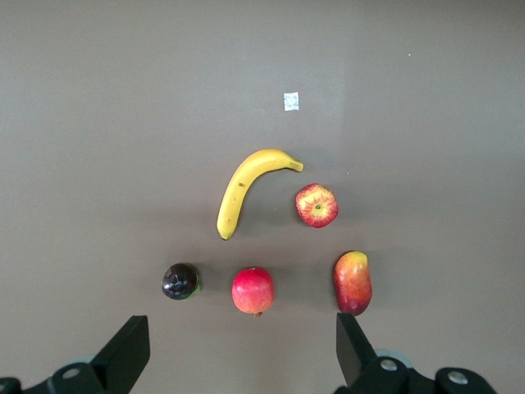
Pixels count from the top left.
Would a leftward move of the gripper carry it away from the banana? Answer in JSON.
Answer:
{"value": true}
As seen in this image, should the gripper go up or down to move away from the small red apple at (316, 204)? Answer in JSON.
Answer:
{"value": "down"}
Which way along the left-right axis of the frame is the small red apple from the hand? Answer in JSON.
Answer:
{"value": "right"}
